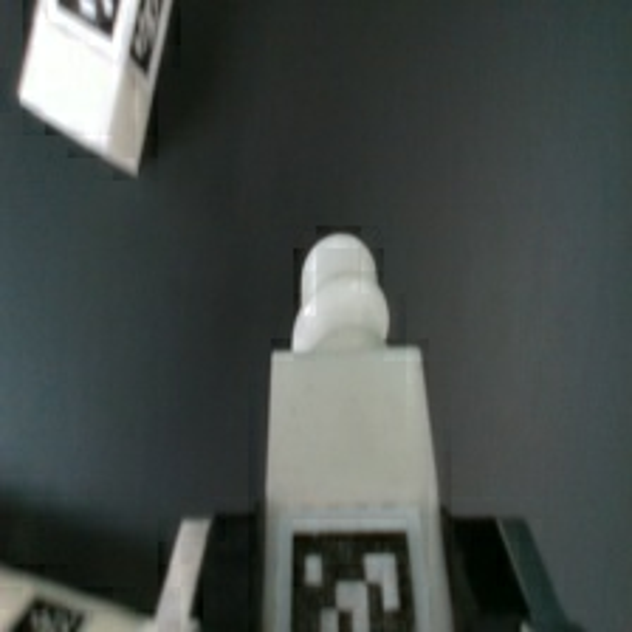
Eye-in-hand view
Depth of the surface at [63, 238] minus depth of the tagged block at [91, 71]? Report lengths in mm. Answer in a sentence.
The surface at [63, 238] sits deeper in the scene than the tagged block at [91, 71], by 27 mm.
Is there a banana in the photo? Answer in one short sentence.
No, there is no banana in the photo.
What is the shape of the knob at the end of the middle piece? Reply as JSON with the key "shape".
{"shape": "rounded"}
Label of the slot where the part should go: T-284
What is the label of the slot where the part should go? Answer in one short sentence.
The part should go in the slot labelled T-284.
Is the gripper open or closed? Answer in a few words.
Partly open, around a white piece
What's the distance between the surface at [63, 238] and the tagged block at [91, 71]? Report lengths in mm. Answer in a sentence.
A string stretched from the surface at [63, 238] to the tagged block at [91, 71] would measure 47 mm.
